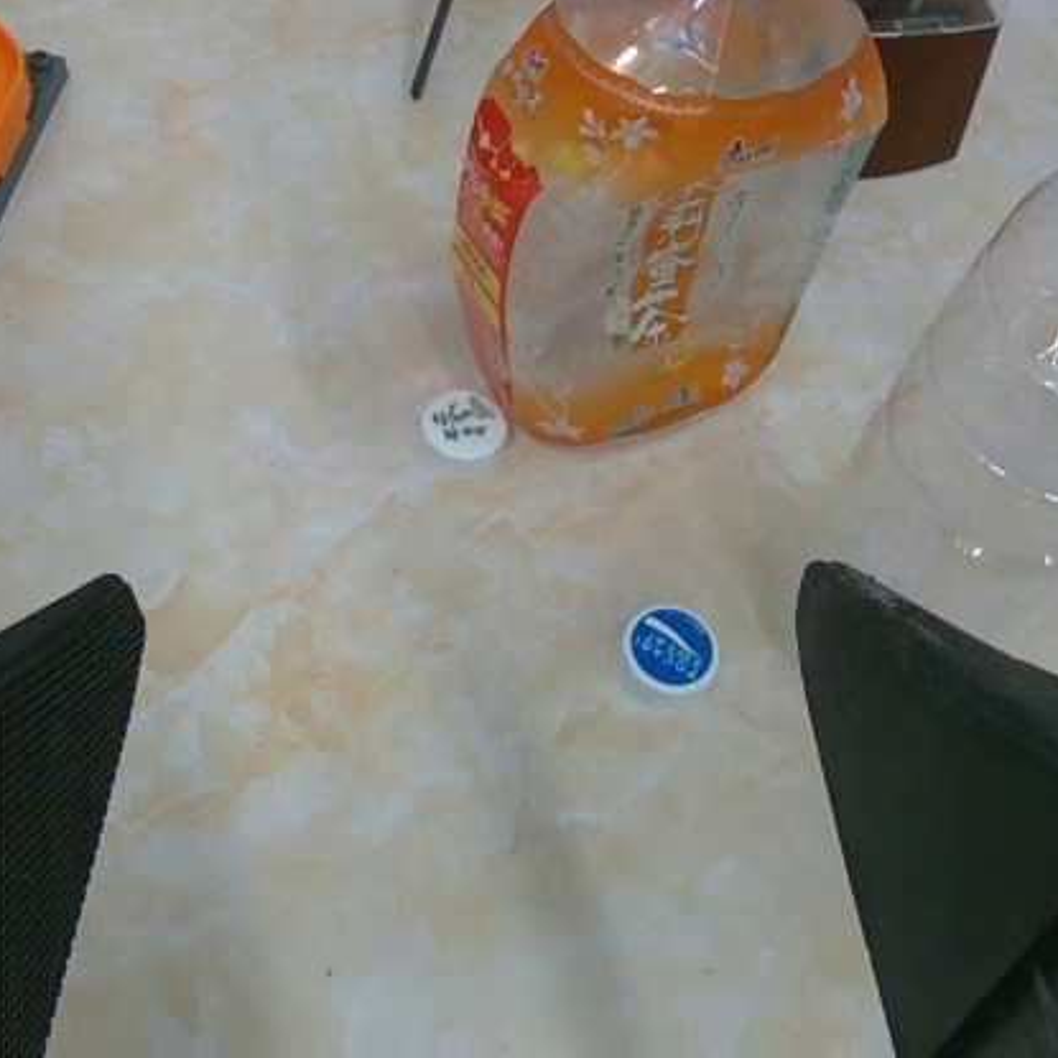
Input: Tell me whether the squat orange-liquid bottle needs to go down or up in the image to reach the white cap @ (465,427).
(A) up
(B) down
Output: (B)
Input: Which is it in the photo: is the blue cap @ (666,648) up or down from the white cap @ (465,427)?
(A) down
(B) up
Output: (A)
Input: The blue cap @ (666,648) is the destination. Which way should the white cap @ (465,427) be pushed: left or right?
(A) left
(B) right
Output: (B)
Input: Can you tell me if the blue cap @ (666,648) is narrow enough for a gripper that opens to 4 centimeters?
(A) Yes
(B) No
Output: (A)
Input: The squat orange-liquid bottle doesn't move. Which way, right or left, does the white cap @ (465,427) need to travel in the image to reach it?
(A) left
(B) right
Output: (B)
